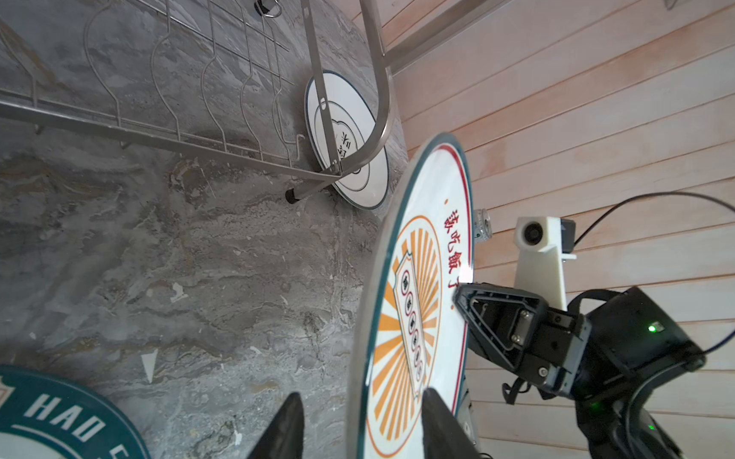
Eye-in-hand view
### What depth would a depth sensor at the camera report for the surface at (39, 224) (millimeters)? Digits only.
169

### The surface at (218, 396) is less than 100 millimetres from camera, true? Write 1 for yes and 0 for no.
0

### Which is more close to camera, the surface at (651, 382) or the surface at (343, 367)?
surface at (651, 382)

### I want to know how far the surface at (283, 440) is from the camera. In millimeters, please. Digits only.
70

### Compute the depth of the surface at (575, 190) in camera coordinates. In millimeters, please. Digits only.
573

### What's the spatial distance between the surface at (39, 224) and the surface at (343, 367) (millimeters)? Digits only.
296

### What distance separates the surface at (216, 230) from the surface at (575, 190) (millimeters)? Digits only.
632

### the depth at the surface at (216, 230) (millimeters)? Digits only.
258

